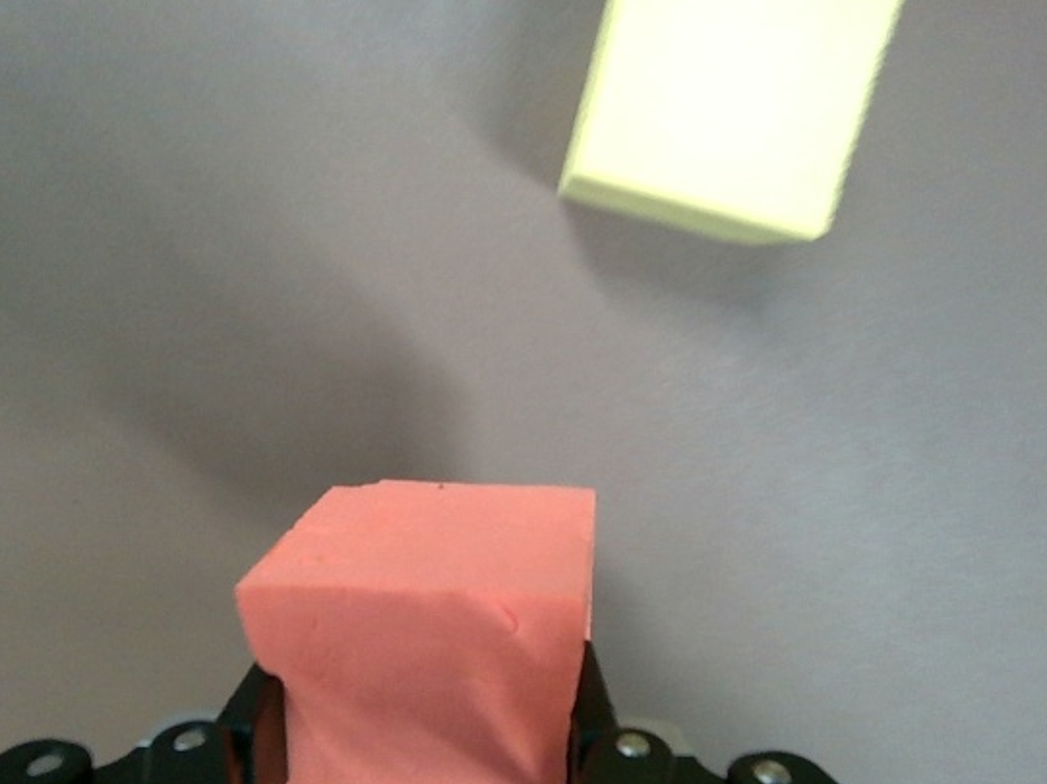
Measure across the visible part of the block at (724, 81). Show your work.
True size ~ 6.5 cm
Opposite edges: (596, 47), (862, 119)
Size in the image = sqrt((862 - 596)**2 + (119 - 47)**2) = 276 px
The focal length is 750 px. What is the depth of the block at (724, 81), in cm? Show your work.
Distance from the camera = focal length * true size / size in the image = 750 * 6.5 / 276 = 17.7 cm
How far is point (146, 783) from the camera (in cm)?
10.3
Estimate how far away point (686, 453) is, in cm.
25.5
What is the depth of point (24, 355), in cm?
25.6
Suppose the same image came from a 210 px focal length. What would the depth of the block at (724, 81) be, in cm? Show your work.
Distance from the camera = focal length * true size / size in the image = 210 * 6.5 / 276 = 4.9 cm
